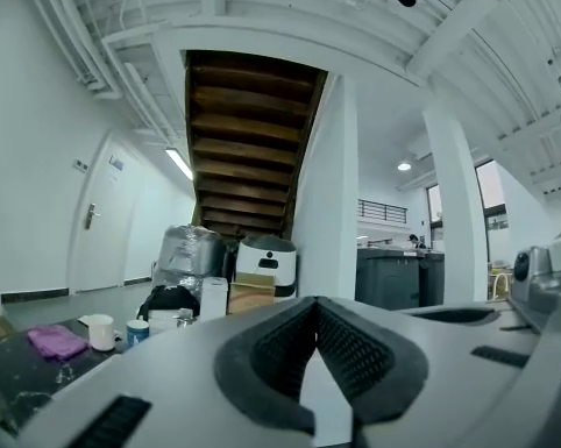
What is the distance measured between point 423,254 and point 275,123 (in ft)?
5.84

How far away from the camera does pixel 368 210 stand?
233.99 inches

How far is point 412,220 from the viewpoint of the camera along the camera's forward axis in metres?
5.99

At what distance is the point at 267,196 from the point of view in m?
2.26

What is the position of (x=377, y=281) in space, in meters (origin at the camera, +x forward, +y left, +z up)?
(0.979, -0.598, -0.374)

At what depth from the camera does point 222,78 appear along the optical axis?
4.318 feet

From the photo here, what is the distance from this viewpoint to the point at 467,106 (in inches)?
37.84

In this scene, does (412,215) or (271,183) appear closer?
(271,183)

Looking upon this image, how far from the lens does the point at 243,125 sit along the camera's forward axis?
1639 mm

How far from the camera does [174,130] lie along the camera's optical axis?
7.026 ft

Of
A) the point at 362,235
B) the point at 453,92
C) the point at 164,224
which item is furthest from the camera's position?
the point at 362,235

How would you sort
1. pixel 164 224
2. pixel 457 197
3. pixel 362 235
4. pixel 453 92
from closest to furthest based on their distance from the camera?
pixel 457 197, pixel 453 92, pixel 164 224, pixel 362 235

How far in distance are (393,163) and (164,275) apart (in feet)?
22.65

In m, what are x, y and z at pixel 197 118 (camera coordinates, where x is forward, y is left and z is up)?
(1.609, 0.899, 1.063)

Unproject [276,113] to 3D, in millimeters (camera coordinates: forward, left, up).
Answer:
(1530, 72, 1063)

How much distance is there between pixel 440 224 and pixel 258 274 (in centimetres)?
725.1

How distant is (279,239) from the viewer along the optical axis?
1.59 meters

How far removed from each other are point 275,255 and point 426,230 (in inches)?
281.66

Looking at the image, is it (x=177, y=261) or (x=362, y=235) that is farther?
(x=362, y=235)

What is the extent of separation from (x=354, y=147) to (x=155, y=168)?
355.3 cm

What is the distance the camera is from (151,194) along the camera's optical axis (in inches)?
120.77

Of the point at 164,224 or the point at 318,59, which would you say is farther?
the point at 164,224

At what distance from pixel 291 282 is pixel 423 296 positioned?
1162 mm
